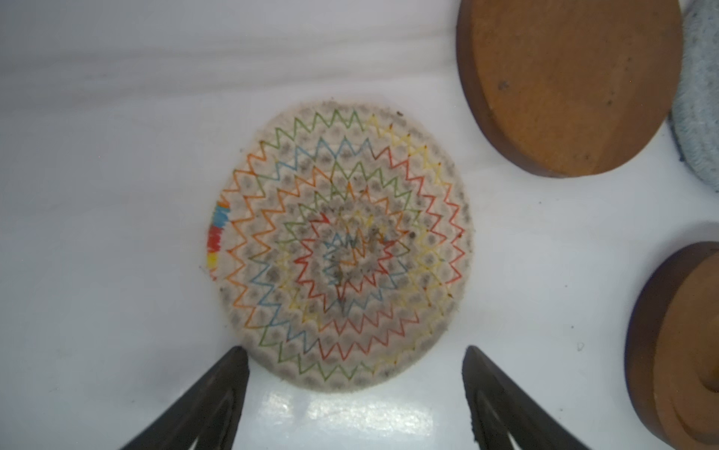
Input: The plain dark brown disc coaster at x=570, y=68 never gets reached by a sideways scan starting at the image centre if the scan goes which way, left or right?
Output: left
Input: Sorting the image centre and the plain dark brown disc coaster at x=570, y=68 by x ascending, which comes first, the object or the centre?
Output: the centre
